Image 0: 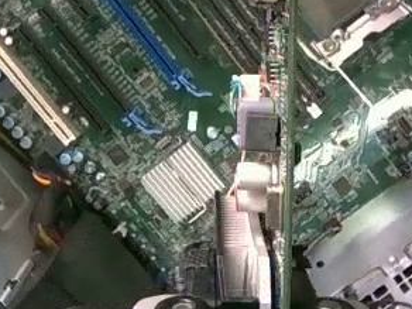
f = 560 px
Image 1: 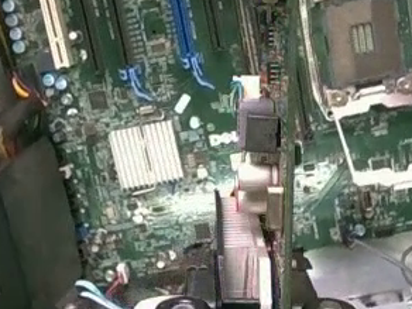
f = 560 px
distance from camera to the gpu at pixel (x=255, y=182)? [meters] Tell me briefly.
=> 0.138 metres.
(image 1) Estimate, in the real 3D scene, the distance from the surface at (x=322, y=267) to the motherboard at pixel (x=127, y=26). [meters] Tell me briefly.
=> 0.226 metres or so.
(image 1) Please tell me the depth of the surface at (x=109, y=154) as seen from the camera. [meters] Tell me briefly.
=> Somewhere near 0.387 metres.
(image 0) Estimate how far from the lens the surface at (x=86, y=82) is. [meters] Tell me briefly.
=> The depth is 0.374 metres.
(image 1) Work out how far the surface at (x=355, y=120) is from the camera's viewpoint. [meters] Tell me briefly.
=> Maybe 0.379 metres.
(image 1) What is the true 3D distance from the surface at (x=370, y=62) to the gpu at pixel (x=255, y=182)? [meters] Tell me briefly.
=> My estimate is 0.258 metres.
